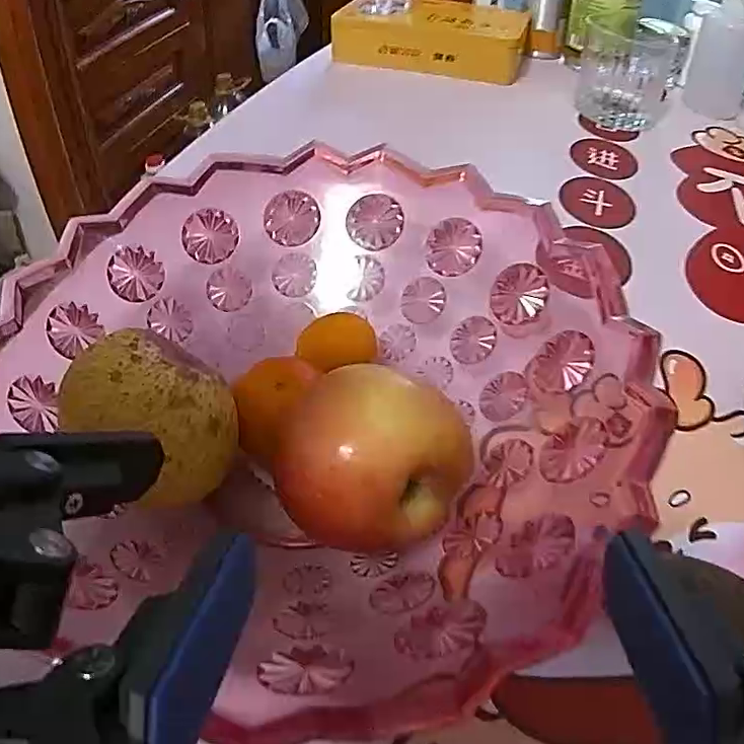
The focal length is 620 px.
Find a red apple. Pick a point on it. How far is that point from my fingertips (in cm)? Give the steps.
Where the fingertips would meet: at (433, 544), depth ≈ 12.9 cm
Red apple: at (373, 460), depth ≈ 19.1 cm
Ahead = object depth − fingertip depth = 19.1 − 12.9 = 6.2 cm
Right of the fingertips ≈ -1.8 cm
Down from the fingertips ≈ -1.0 cm
Total distance = √(ahead² + right² + down²) = √(6.2² + (-1.8)² + (-1.0)²) = 6.5 cm
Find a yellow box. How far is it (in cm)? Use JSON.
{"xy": [452, 39], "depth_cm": 50.6}
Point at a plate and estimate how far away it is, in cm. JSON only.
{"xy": [486, 304], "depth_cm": 28.3}
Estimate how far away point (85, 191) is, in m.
1.079
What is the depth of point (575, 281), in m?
0.257
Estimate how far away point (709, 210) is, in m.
0.416
